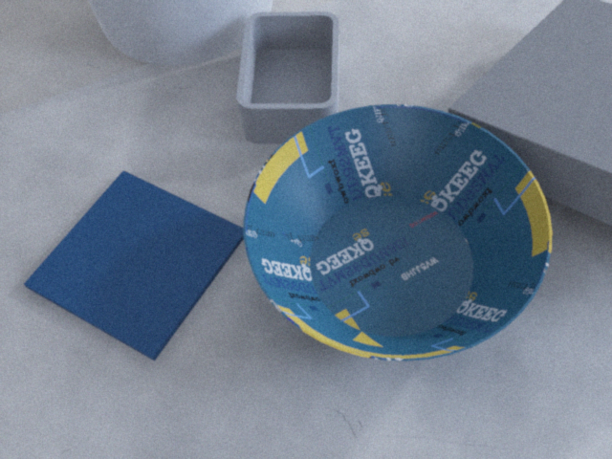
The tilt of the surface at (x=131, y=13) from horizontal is 88°.
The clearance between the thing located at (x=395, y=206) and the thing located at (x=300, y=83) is 2 cm.
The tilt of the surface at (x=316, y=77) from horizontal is 0°.
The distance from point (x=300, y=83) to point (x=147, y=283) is 15 cm.
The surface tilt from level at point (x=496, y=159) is 58°.
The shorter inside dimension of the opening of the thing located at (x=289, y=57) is 5 cm.
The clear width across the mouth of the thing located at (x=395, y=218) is 13 cm.
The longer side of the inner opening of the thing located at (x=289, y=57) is 7 cm.
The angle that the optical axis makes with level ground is 57°.
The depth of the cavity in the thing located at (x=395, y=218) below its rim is 4 cm.
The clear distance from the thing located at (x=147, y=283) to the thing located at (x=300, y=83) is 5 cm.
